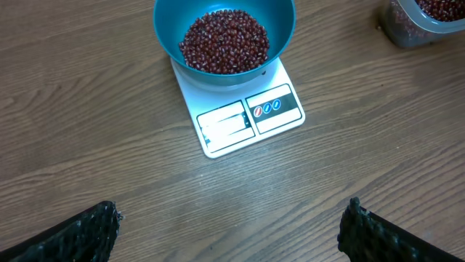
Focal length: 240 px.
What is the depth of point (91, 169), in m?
0.33
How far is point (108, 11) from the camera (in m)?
0.40
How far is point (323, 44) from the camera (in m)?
0.39
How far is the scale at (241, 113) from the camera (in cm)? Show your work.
True span ≈ 15.0 cm
Edge pixels: (189, 110), (286, 74)
Span in the image = sqrt((286 - 189)^2 + (110 - 74)^2) = 103 px
Distance = focal length * true span / span in the image = 240 * 15.0 / 103 = 35.0 cm
